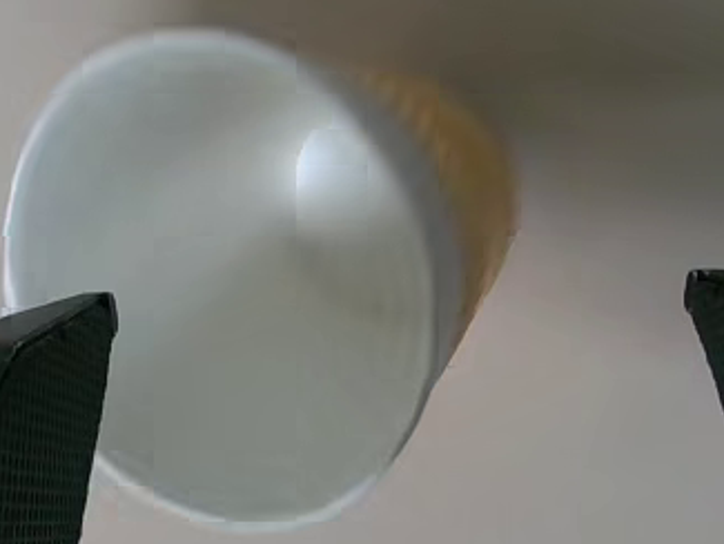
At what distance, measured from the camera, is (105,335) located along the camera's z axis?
0.332ft

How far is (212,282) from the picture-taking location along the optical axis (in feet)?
0.581

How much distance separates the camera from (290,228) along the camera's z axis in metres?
0.191

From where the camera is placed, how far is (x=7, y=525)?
0.071 metres

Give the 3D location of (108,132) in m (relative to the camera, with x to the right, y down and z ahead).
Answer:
(-0.043, -0.024, 0.145)

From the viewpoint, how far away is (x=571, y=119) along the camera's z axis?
0.194 meters

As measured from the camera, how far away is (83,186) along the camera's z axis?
147 mm

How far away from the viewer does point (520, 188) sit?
199mm

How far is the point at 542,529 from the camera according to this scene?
0.202 meters

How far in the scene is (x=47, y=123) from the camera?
0.442 feet

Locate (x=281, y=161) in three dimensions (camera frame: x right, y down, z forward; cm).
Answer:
(-1.7, -2.3, 18.5)

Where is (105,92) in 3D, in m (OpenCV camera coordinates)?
(-0.041, -0.029, 0.137)
